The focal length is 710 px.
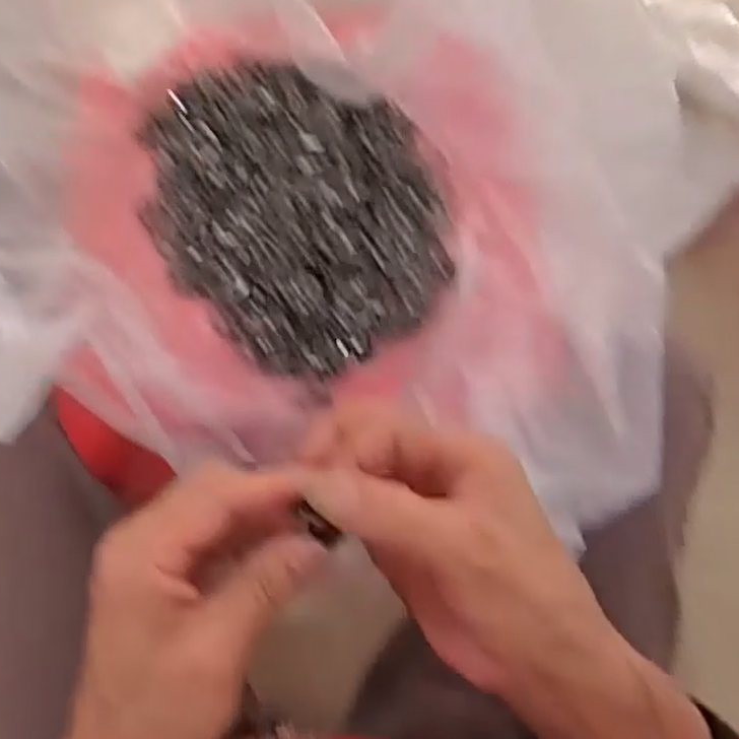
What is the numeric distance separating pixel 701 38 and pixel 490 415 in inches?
39.16

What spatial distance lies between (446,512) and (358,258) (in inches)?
8.09

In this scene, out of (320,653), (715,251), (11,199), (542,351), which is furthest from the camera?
(715,251)

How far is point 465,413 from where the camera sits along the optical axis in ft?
1.178

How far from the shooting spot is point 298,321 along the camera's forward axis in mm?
405

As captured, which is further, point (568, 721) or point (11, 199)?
point (11, 199)

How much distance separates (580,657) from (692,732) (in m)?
0.061

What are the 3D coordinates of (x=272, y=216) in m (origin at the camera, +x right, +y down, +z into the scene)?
(-0.060, -0.092, 0.412)

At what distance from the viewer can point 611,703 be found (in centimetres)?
26.5

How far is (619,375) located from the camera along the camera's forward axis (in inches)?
15.13

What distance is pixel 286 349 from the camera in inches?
15.87

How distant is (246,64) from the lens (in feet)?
1.488

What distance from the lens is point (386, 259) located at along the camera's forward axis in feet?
1.364

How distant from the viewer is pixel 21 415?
11.77 inches

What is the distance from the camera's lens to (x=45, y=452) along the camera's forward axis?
45.9 cm

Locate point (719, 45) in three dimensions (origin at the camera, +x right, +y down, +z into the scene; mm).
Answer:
(489, -477, 1107)

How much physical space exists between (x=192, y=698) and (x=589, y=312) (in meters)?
0.270

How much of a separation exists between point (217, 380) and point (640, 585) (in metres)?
0.270

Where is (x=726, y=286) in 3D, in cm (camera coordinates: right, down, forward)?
(46.1, -12.0, 106.0)

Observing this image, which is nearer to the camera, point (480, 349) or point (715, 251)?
point (480, 349)

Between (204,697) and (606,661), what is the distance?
5.21 inches

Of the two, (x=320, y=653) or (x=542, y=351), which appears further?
(x=320, y=653)

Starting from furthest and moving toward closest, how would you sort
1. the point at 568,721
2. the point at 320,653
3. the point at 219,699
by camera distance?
1. the point at 320,653
2. the point at 568,721
3. the point at 219,699
